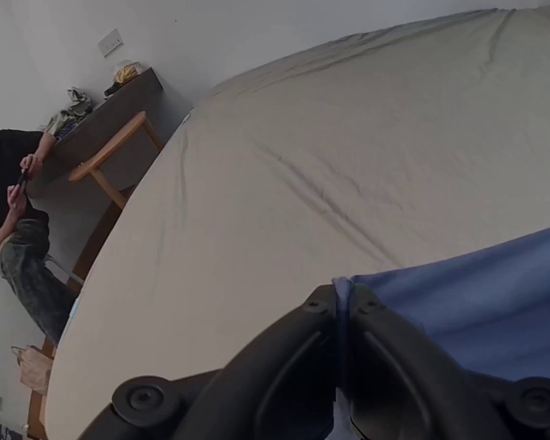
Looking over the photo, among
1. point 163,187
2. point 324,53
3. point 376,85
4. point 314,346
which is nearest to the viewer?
point 314,346

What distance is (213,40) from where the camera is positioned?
3.599 ft

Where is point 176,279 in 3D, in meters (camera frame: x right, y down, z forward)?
(-0.173, 0.105, 0.464)

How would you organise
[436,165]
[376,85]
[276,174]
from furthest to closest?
[376,85] > [276,174] > [436,165]

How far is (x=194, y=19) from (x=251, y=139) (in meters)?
0.862

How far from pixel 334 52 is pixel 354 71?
27.6cm

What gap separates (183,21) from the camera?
103.8cm

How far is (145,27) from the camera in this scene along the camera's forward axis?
107.6 cm

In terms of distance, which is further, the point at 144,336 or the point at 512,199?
the point at 144,336

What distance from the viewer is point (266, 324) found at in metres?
0.336

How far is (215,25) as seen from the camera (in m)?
1.041

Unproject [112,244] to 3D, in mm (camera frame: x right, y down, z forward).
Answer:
(-423, 78, 652)

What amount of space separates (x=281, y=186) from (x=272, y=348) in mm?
428

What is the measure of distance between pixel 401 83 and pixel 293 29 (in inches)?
28.04

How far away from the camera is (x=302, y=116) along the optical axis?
25.13 inches

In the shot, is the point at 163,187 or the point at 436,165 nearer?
the point at 436,165

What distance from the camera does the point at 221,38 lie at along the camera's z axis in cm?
108.5

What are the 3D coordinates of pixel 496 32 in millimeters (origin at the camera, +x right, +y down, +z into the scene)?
(708, -607, 540)

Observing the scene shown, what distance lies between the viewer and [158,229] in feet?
1.931

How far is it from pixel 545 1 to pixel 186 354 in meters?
1.832

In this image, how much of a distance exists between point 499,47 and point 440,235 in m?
0.686

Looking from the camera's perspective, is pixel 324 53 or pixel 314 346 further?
pixel 324 53

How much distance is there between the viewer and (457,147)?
356mm
